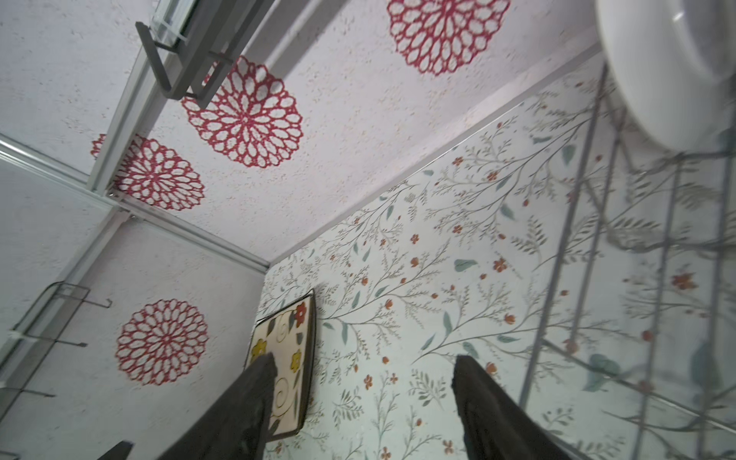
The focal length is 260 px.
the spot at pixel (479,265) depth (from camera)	33.4 centimeters
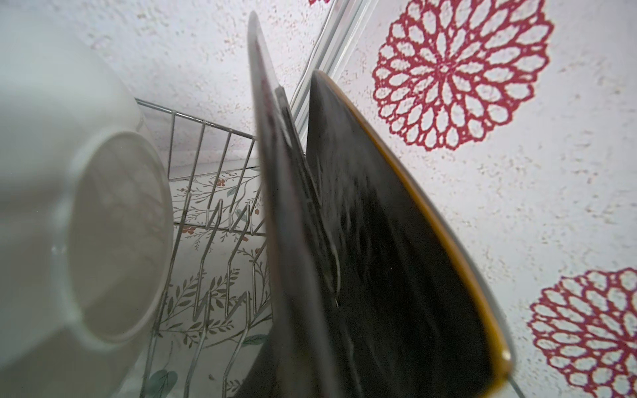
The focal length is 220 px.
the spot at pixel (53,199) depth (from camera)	7.8 centimeters
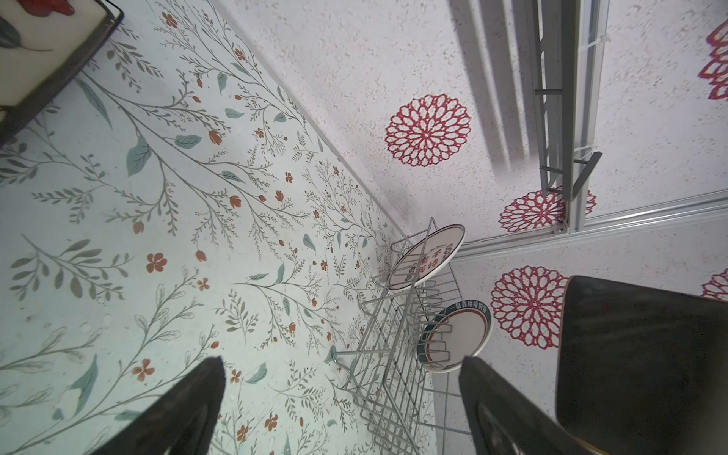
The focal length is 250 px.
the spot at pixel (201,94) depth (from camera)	30.0 centimeters
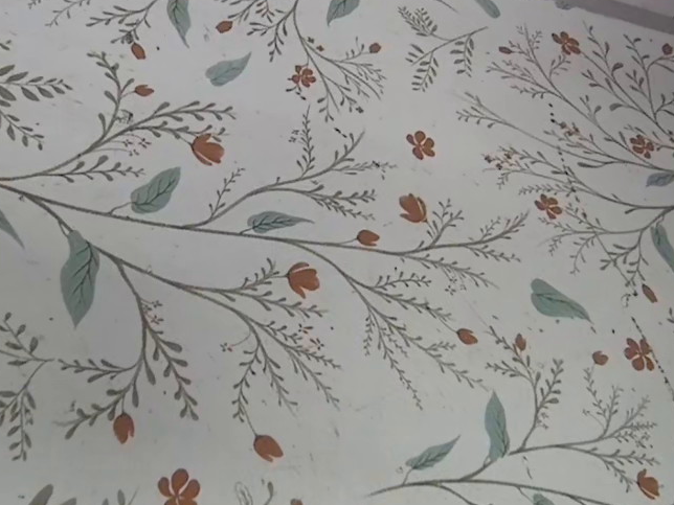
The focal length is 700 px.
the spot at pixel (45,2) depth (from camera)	33.5 centimeters
